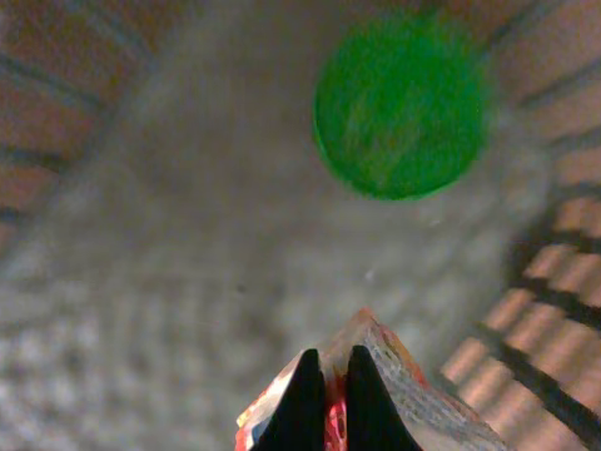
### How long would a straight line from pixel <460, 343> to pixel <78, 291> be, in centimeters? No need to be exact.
Roughly 22cm.

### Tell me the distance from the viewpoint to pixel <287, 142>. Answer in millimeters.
Roughly 233mm.

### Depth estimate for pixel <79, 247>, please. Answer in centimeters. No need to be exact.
Roughly 25cm.

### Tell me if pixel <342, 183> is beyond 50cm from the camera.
No.

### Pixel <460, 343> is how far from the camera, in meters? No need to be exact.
Roughly 0.22m.

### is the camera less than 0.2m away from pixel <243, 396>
No.

